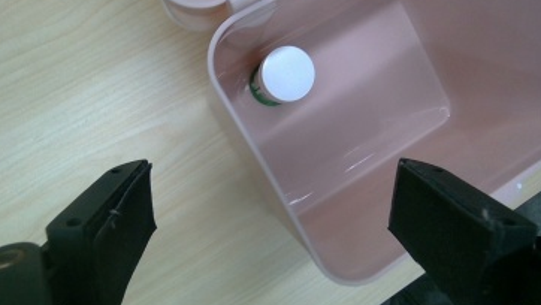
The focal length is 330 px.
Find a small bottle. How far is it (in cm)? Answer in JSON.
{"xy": [283, 78], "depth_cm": 23.5}
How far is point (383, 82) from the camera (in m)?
0.306
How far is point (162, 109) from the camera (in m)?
0.278
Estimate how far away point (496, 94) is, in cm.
26.7
